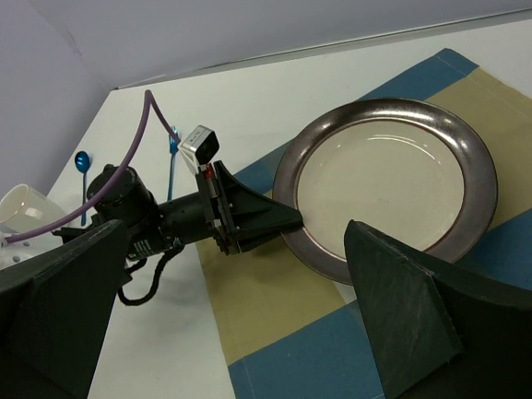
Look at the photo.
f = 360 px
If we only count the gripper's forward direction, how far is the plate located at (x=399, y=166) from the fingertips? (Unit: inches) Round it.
8 inches.
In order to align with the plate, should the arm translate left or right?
Right.
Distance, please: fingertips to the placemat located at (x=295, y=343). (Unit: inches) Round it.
12 inches.
